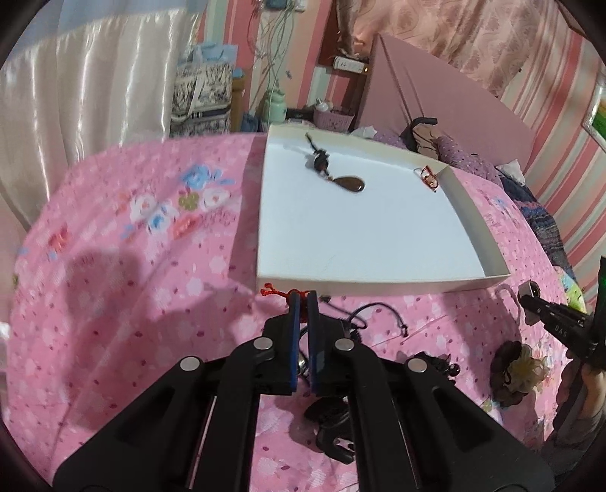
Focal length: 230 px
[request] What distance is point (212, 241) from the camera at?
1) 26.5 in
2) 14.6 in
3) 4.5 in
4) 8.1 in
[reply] 4) 8.1 in
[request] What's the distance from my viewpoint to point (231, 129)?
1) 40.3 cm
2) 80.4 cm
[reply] 2) 80.4 cm
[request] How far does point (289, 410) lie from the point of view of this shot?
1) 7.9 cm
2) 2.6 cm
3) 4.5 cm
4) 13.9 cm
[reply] 4) 13.9 cm
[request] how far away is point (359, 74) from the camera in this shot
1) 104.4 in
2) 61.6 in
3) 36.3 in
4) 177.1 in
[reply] 3) 36.3 in
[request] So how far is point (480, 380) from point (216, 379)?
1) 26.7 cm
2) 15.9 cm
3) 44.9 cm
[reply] 1) 26.7 cm
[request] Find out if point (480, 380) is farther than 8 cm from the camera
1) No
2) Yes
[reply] 2) Yes
